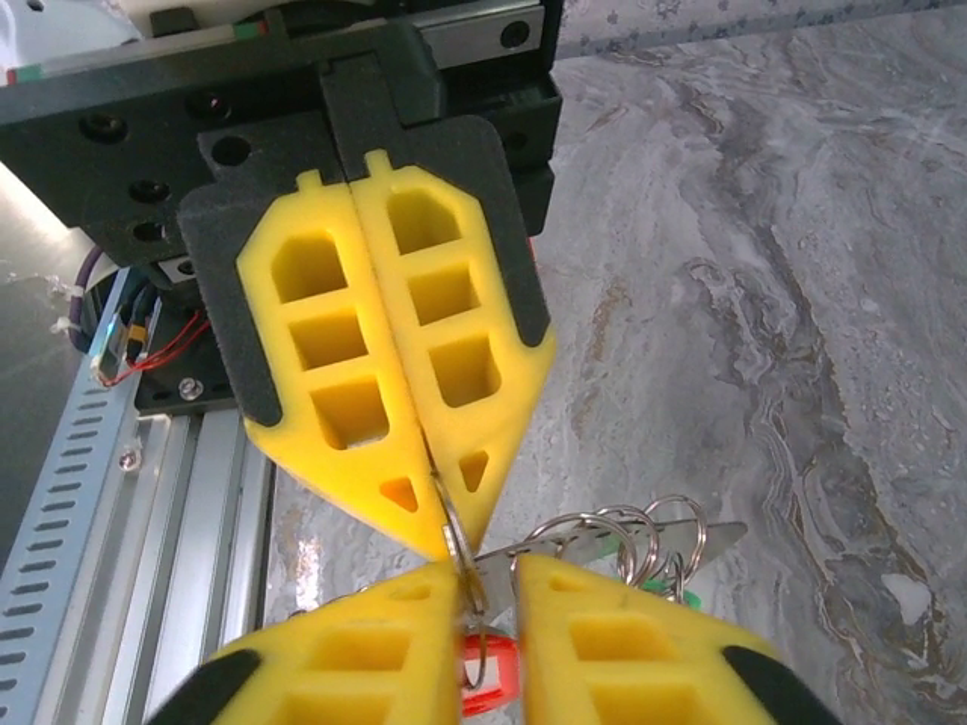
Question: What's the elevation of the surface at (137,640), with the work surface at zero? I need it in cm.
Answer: It's 0.0 centimeters up.

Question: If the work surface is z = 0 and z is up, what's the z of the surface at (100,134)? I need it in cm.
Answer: Its height is 23.4 centimeters.

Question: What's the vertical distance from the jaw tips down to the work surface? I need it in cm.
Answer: The drop is 18.8 centimeters.

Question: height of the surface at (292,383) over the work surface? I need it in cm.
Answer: Its height is 21.2 centimeters.

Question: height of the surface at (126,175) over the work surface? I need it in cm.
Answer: Its height is 22.6 centimeters.

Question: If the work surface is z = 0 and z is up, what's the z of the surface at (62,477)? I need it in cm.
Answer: Its height is 0.0 centimeters.

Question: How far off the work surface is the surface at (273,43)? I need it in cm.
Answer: It's 24.0 centimeters up.

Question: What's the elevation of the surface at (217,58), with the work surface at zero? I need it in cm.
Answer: Its height is 24.0 centimeters.

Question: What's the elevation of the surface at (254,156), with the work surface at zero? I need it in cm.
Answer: Its height is 23.0 centimeters.

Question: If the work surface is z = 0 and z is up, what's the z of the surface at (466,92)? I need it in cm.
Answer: Its height is 21.8 centimeters.

